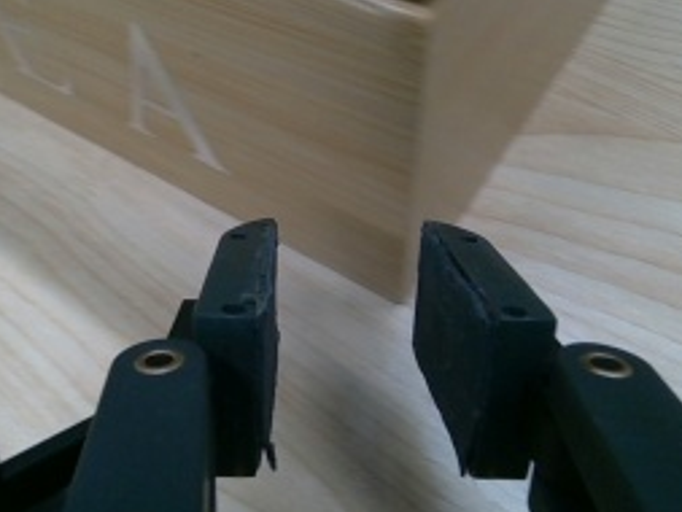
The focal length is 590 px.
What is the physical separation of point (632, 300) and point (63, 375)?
129 millimetres

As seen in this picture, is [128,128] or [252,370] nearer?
[252,370]

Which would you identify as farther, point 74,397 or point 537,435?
point 74,397

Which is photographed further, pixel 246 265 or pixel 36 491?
pixel 246 265

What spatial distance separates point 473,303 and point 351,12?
4.4 centimetres

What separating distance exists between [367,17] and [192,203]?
0.287ft

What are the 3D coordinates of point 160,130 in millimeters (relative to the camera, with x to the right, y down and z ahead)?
(-45, -31, 142)

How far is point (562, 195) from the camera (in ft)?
0.505

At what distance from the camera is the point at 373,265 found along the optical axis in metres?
0.131

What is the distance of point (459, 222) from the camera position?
15.0 centimetres

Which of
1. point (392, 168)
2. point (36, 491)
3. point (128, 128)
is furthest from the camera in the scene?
point (128, 128)

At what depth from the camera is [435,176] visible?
0.375ft

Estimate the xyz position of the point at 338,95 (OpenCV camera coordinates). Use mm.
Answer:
(-1, -27, 98)

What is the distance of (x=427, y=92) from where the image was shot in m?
0.091

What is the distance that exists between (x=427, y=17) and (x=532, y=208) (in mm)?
83

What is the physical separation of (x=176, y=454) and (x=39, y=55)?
0.445ft

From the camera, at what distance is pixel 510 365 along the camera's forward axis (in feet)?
0.246

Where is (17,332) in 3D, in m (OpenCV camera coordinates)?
(-0.077, 0.018, 0.135)

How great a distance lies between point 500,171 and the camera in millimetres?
159

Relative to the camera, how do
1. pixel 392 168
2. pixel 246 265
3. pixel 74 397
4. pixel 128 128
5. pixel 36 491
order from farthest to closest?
pixel 128 128, pixel 74 397, pixel 392 168, pixel 246 265, pixel 36 491

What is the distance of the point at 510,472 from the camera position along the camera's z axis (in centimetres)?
8.0

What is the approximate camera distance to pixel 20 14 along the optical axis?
139 mm

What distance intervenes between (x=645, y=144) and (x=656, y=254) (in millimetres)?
37
